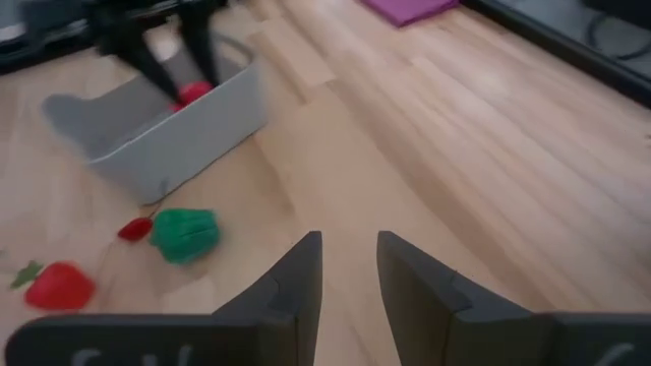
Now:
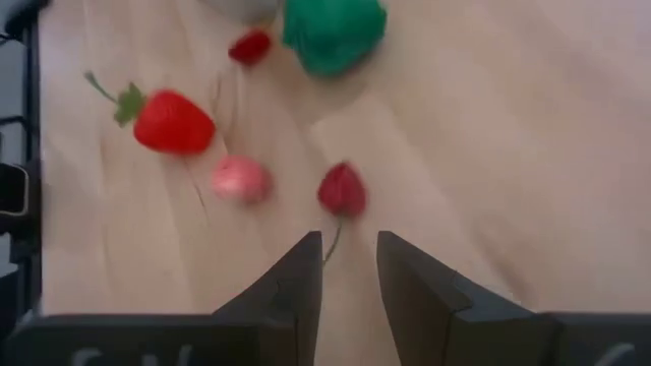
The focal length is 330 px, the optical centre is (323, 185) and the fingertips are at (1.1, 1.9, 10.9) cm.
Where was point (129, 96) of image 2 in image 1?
[28, 268]
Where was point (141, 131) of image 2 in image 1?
[33, 292]
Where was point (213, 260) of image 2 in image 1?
out of view
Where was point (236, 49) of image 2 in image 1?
[123, 233]
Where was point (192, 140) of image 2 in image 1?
[74, 299]
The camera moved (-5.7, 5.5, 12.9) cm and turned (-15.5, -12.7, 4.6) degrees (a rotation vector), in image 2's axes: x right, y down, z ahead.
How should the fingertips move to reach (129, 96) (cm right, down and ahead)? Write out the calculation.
Match in image 1: (28, 268)
Lens distortion: small
Corrected for the turn = (28, 268) rotated by (15.5, 12.7, -4.6) degrees = (149, 188)
Shift in y = 188 - 96 = 92 px
Pixels from centre = 188 - 185 = 3 px
Depth = (focal length * move down - pixels from centre * move ahead) / shift = (330 * 5.5 - 3 * 12.9) / 92 = (1815 - 38.7) / 92 = 1776.3 / 92 = 19.3 cm
Right of the camera = (x - centre x) * depth / focal length = (129 - 323) * 19.3 / 330 = -11.3 cm
Down from the camera = (y - centre y) * depth / focal length = (96 - 185) * 19.3 / 330 = -5.2 cm
Offset = (right, down, depth) - fingertips = (-11.3, -5.2, 19.3) - (1.1, 1.9, 10.9) = (-12.4, -7.1, 8.4) cm
Between the fingers? no
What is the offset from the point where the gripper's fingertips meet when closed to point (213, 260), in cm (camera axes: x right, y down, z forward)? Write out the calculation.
Match in image 1: out of view, so can't triangulate
Depth ~ 17.9 cm
Right of the camera = (x - centre x) * depth / focal length = (213 - 323) * 17.9 / 330 = -6.0 cm
Down from the camera = (y - centre y) * depth / focal length = (260 - 185) * 17.9 / 330 = 4.1 cm
Offset = (right, down, depth) - fingertips = (-6.0, 4.1, 17.9) - (1.1, 1.9, 10.9) = (-7.1, 2.2, 7.0) cm
Between the fingers? no
